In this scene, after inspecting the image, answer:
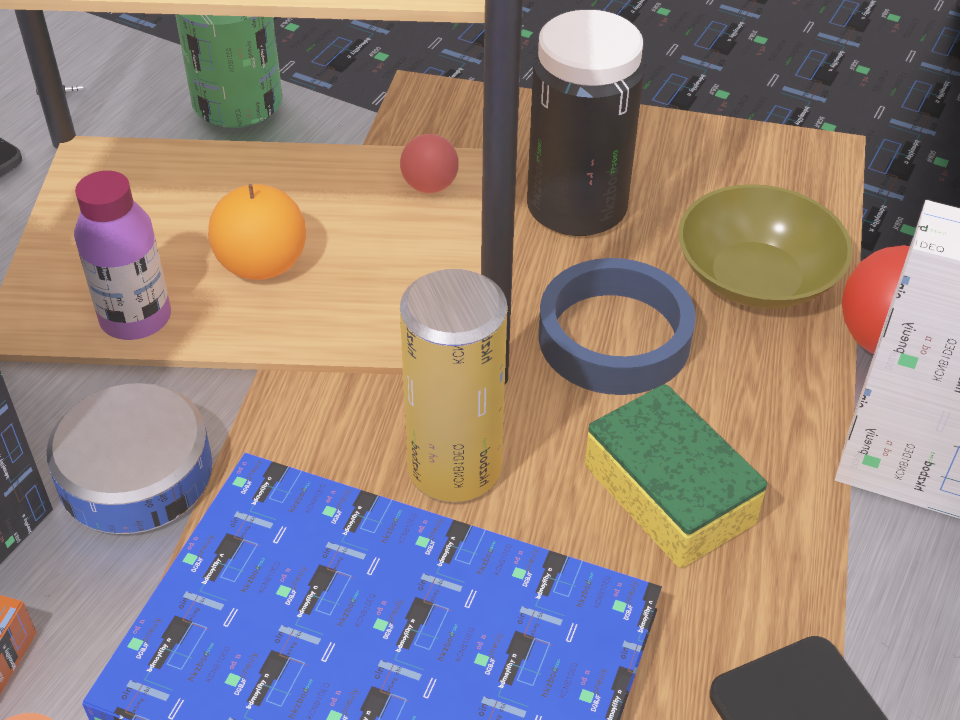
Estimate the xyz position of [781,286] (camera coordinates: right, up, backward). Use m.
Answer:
(0.193, 0.047, -0.843)

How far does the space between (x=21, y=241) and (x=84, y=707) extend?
1.179 feet

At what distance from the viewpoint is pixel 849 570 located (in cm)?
70.0

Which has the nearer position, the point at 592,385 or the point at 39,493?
the point at 39,493

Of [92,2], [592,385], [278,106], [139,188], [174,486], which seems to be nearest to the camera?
[92,2]

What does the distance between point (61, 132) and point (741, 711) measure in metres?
0.610

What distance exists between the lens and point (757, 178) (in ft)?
3.029

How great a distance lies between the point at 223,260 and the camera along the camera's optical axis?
2.671 feet

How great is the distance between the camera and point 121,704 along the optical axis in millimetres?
618

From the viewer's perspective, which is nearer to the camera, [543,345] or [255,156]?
[543,345]

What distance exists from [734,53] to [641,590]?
1.882 m

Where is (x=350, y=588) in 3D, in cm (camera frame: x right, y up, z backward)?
(-6.5, -11.5, -66.3)

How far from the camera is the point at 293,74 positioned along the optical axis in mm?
2323

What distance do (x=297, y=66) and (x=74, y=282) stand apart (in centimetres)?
157.8

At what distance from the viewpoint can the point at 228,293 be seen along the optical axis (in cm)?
83.1

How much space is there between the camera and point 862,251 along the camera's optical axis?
2.021m

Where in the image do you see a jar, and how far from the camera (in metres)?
[584, 121], 0.804 metres

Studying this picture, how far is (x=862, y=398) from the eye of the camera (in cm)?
68.9
